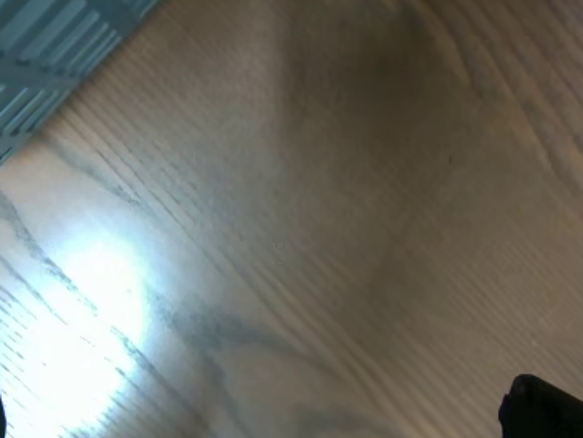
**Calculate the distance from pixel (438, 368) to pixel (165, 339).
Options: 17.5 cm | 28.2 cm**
17.5 cm

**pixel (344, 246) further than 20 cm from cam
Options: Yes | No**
Yes

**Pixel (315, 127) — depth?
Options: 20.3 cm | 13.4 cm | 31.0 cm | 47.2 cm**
31.0 cm

